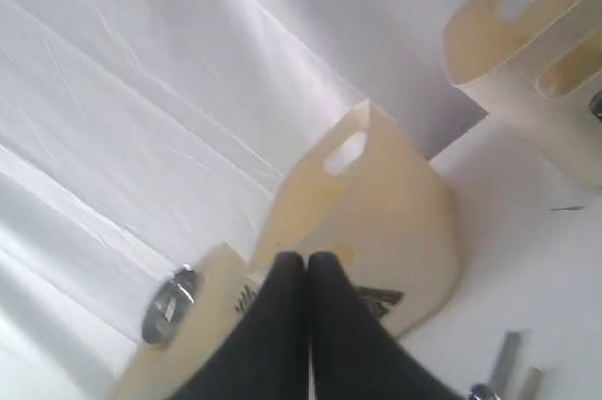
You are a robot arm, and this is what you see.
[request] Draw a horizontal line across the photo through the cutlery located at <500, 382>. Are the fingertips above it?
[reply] yes
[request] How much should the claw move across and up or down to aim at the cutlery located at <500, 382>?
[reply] right: 0.159 meters; down: 0.229 meters
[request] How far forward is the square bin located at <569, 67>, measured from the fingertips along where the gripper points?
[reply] 0.269 meters
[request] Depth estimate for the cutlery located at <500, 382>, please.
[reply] 0.407 meters
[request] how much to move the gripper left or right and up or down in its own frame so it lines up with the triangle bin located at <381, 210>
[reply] right: 0.092 meters; down: 0.160 meters
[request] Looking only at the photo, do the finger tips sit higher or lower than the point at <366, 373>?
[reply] higher
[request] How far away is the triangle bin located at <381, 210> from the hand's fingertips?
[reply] 0.410 meters
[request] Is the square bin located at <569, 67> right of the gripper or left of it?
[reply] right
